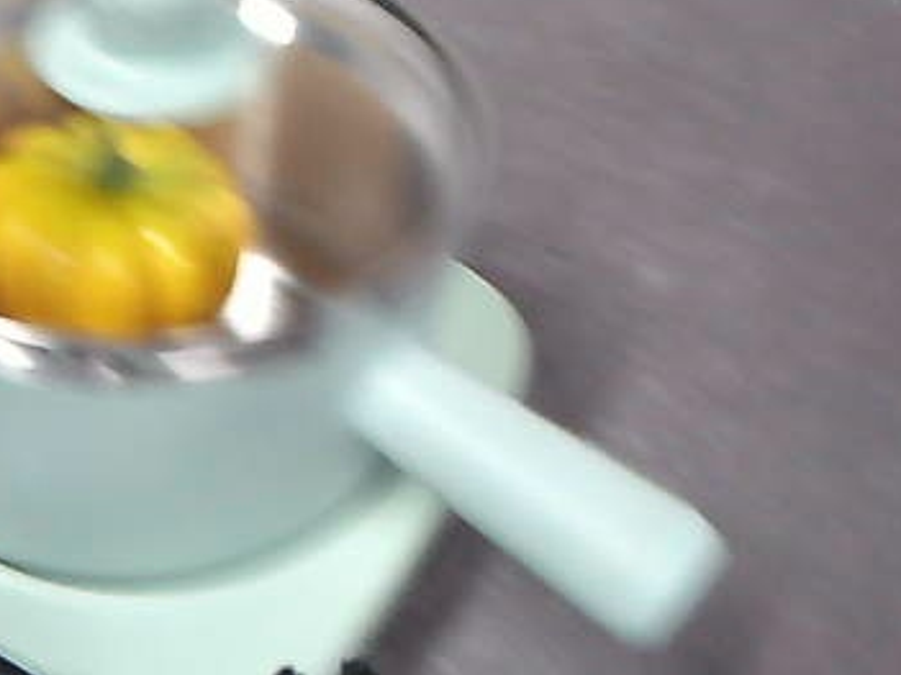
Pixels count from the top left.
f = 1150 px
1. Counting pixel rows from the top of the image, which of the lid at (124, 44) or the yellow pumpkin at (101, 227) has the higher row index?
the yellow pumpkin
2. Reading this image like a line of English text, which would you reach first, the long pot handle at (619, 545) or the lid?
the lid
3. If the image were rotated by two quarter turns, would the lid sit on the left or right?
right
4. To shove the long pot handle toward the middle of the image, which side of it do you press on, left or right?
right
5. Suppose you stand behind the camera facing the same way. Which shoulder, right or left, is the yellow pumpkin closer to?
left
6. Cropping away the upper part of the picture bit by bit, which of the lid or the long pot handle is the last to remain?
the long pot handle
